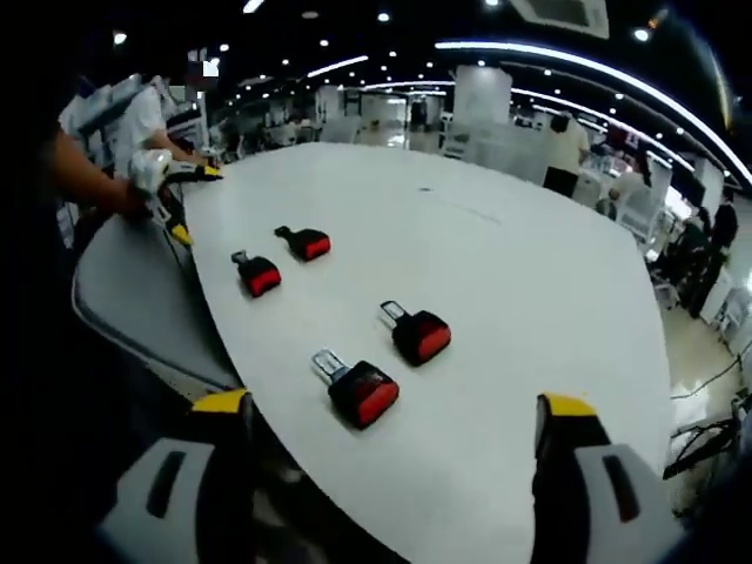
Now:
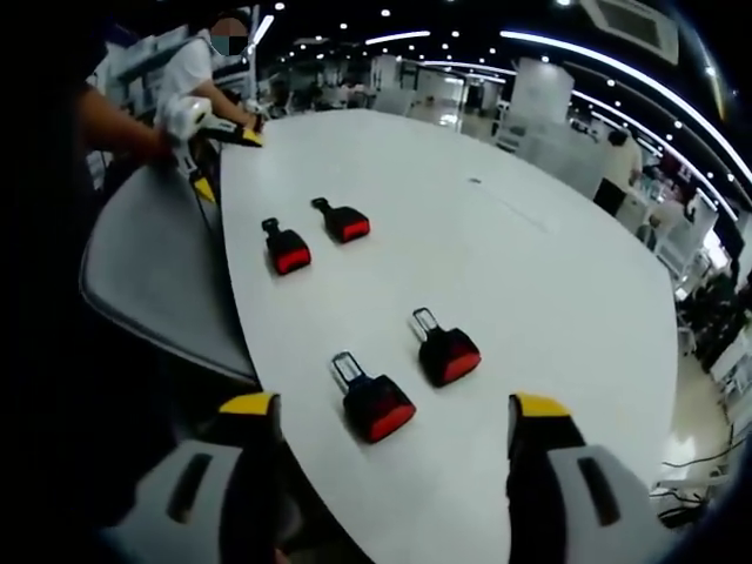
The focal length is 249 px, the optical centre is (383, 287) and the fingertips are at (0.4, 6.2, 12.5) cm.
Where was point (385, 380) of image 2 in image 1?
[364, 365]
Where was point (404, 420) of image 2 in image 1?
[390, 400]
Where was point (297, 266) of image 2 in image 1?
[269, 286]
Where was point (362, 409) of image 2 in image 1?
[348, 394]
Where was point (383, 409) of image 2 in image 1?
[367, 392]
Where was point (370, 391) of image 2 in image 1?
[352, 379]
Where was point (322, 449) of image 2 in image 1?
[315, 441]
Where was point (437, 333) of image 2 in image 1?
[406, 318]
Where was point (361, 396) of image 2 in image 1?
[344, 385]
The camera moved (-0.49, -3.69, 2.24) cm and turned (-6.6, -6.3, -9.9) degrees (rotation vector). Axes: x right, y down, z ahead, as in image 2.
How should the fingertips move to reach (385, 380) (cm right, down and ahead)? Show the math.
In image 1: (364, 365)
Lens distortion: small
Corrected for the turn = (364, 365) rotated by (6.6, 6.3, 9.9) degrees = (381, 332)
Disparity in y = 332 − 380 = -48 px
Pixels from centre = 332 − 287 = 45 px
Depth = (focal length × move down − pixels from centre × move ahead) / disparity = (249 × (-3.69) − 45 × 2.24) / (-48) = (-918.81 − 100.8) / (-48) = -1019.61 / (-48) = 21.2 cm
Right of the camera ≈ 0.3 cm
Down from the camera ≈ 8.2 cm
From the fingertips = (right, down, depth) − fingertips = (0.3, 8.2, 21.2) − (0.4, 6.2, 12.5) = (-0.1, 2.0, 8.7) cm
Would closing now pinch that exact spot? no
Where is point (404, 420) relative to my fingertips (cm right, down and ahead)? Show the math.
In image 1: (390, 400)
Lens distortion: too large to triangulate
Depth ≈ 18.8 cm
Right of the camera ≈ 1.8 cm
Down from the camera ≈ 11.1 cm
From the fingertips = (right, down, depth) − fingertips = (1.8, 11.1, 18.8) − (0.4, 6.2, 12.5) = (1.4, 4.9, 6.3) cm
Would closing now pinch that exact spot? no
